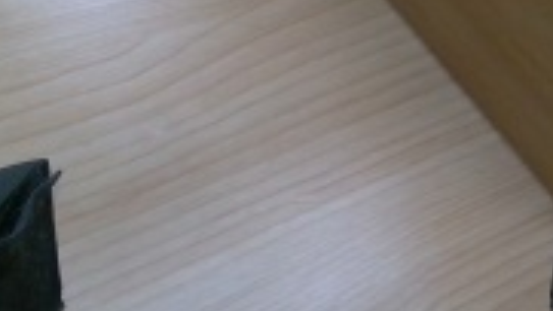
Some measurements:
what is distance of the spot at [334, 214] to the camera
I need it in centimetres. About 18.0 cm from the camera.
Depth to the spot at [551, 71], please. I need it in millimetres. About 175 mm.
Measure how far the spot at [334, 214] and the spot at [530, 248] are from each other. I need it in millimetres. Around 53 mm.
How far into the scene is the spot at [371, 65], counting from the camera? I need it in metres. The depth is 0.212 m.
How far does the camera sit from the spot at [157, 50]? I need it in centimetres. It's roughly 20.8 cm from the lens.
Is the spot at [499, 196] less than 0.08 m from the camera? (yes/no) No.
